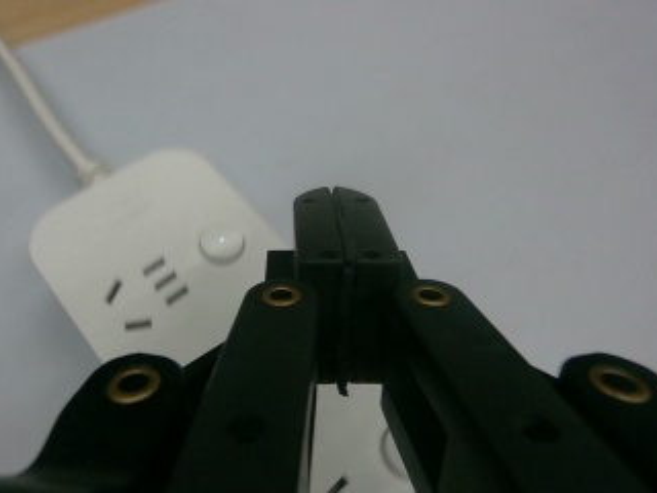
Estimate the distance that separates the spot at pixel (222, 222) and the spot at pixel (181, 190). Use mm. Approx. 20 mm
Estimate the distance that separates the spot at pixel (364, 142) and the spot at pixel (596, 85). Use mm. Approx. 153 mm
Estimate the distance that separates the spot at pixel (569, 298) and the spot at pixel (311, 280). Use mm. Approx. 155 mm
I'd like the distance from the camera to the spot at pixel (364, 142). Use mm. Approx. 220 mm
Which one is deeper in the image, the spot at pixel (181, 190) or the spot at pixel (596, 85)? The spot at pixel (596, 85)
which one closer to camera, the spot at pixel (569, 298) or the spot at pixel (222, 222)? The spot at pixel (222, 222)
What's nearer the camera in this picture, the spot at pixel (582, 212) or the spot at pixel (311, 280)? The spot at pixel (311, 280)
